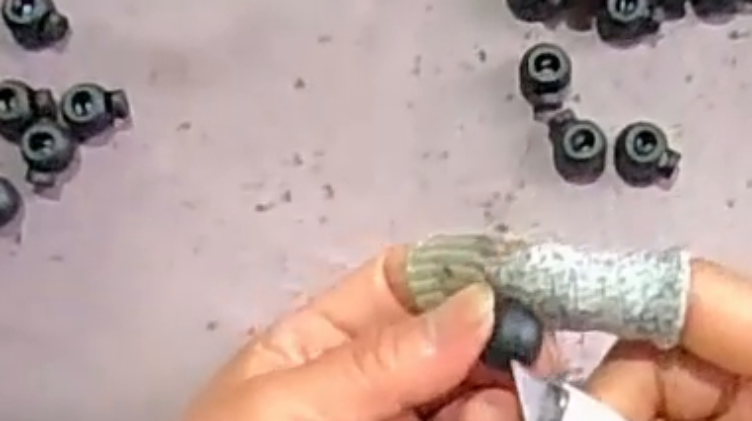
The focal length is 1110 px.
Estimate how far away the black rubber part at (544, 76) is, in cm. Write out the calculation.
Edge pixels: (543, 42), (543, 118)
Real size ≈ 2.3 cm
Size in the image = 118 - 42 = 76 px
Distance from the camera = focal length * real size / size in the image = 1110 * 2.3 / 76 = 33.6 cm
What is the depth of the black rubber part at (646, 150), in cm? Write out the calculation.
Edge pixels: (613, 155), (680, 155)
Real size ≈ 2.1 cm
Size in the image = 680 - 613 = 67 px
Distance from the camera = focal length * real size / size in the image = 1110 * 2.1 / 67 = 34.8 cm
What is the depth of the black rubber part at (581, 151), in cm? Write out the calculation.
Edge pixels: (570, 110), (570, 182)
Real size ≈ 2.2 cm
Size in the image = 182 - 110 = 72 px
Distance from the camera = focal length * real size / size in the image = 1110 * 2.2 / 72 = 33.9 cm
